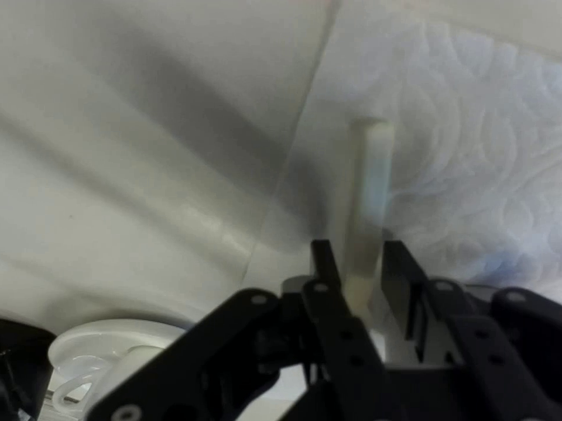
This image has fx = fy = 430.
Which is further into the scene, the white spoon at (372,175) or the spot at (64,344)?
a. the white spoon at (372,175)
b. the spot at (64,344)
b
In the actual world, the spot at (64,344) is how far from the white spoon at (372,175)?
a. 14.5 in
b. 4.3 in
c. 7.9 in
c
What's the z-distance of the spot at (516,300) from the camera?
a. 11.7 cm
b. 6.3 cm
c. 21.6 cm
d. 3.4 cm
a
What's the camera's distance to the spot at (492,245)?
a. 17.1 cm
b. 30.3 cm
a
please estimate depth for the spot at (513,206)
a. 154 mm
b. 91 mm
a
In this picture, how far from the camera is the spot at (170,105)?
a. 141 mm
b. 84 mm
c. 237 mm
a
